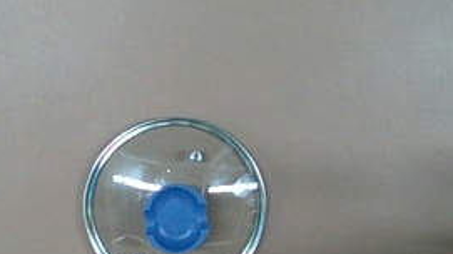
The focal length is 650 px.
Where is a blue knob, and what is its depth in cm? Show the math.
Position in the image: (176, 211)
Edge pixels: (172, 184), (181, 252)
Span in the image = sqrt((181 - 172)^2 + (252 - 184)^2) = 69 px
True span: about 6.0 cm
Distance from the camera = focal length * true span / span in the image = 650 * 6.0 / 69 = 56.5 cm
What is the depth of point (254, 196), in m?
0.616
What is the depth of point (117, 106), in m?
0.602
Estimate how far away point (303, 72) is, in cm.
59.8
